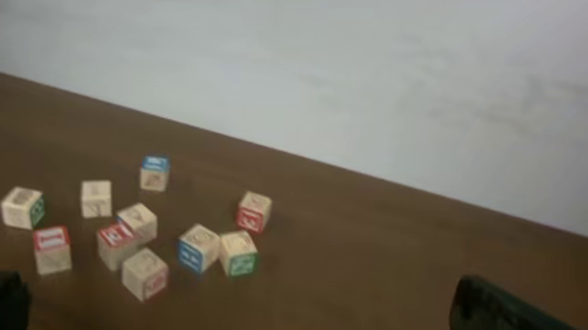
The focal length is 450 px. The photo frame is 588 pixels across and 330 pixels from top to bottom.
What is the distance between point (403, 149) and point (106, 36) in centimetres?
47.3

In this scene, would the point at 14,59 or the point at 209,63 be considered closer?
the point at 209,63

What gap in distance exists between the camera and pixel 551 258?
1.913 ft

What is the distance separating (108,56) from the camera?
66.4 cm

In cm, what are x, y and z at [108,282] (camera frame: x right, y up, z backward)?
(-17.7, -11.3, -41.4)

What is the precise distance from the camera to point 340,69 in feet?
1.947

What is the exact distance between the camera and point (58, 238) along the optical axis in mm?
405

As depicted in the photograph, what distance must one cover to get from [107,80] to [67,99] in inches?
3.14

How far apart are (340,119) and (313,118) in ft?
0.127

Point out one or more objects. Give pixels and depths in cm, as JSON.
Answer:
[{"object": "plain white wall", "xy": [352, 51], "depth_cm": 57.7}]

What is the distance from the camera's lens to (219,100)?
2.160 ft

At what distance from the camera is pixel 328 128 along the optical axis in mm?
642

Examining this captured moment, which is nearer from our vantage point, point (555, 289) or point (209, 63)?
point (555, 289)

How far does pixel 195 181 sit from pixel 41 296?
0.774 feet

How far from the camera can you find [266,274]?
0.465 meters

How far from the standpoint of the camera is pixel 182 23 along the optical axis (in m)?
0.609

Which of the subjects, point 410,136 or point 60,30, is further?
point 60,30

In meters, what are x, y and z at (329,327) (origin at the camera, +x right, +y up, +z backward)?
(0.031, -0.149, -0.426)
